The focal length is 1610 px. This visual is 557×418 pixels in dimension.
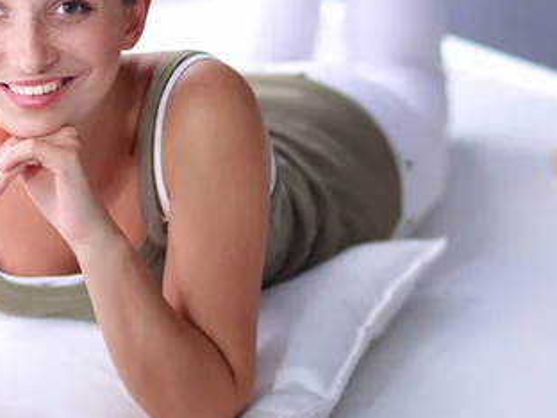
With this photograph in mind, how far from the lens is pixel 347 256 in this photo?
2486 mm

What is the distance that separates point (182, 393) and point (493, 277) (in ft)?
3.10

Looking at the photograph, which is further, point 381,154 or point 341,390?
point 381,154

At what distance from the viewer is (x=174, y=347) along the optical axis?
6.23ft

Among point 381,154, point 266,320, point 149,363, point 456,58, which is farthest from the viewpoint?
point 456,58

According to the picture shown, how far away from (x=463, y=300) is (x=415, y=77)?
0.51 m

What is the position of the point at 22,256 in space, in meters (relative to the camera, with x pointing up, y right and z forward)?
(-0.06, -0.35, 2.17)

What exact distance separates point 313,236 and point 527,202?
2.61 feet

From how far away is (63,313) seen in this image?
2242 mm

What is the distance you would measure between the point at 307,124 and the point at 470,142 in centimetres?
91

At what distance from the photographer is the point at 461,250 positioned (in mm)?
2881

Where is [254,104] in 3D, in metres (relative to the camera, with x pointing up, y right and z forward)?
(0.13, -0.03, 2.00)

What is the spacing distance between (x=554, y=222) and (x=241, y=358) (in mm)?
1155

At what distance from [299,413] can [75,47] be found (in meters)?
0.57

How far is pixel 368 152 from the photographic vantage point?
2698mm

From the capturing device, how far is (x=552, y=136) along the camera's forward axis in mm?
3507

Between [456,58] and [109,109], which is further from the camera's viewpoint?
[456,58]

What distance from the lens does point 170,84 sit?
2.01 m

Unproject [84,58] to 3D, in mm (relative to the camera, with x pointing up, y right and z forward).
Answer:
(172, -220, 1829)

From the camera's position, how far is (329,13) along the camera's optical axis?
4.62m

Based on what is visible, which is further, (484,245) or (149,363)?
(484,245)

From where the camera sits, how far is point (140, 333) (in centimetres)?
188

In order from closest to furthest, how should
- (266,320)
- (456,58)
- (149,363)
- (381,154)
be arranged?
(149,363) → (266,320) → (381,154) → (456,58)
